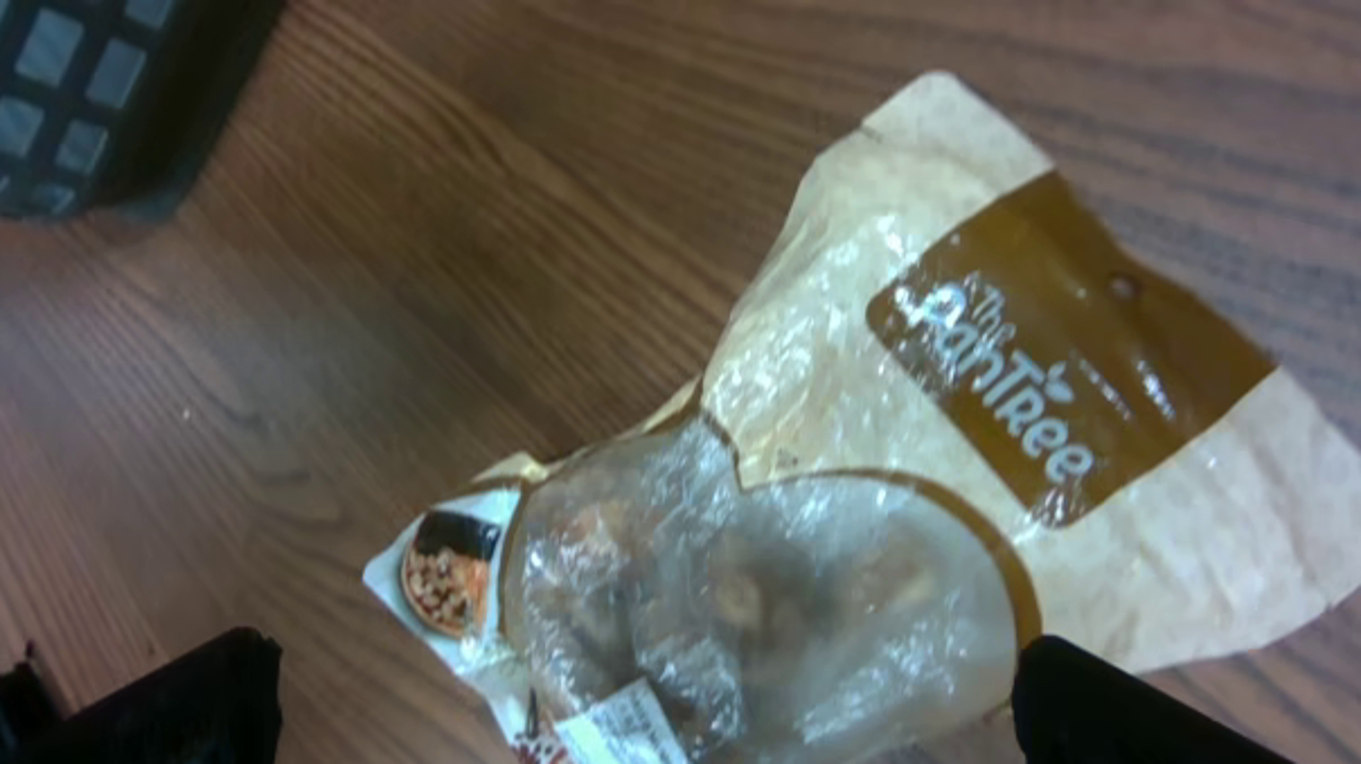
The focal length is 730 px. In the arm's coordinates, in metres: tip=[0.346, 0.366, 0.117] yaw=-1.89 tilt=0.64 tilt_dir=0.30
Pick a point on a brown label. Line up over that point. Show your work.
Brown label: at (1080, 363)
Spot straight below the gripper: (819, 568)
Offset right in the image ~ 0.060 m
Offset up in the image ~ 0.049 m
Image right, in the arm's axes = (cos(yaw), sin(yaw)) = (cos(-1.89), sin(-1.89)) = (-0.314, -0.949)
Image up, in the arm's axes = (-sin(yaw), cos(yaw)) = (0.949, -0.314)
Move = offset right * image right + offset up * image up = 0.060 * (-0.314, -0.949) + 0.049 * (0.949, -0.314) = (0.028, -0.072) m
Target = tip + move = (0.346, 0.366) + (0.028, -0.072) = (0.374, 0.294) m
Length of the move = sqrt(0.028**2 + (-0.072)**2) = 0.077 m
Lined up before moving (within 0.02 m)? 0.077 >= 0.02, so no
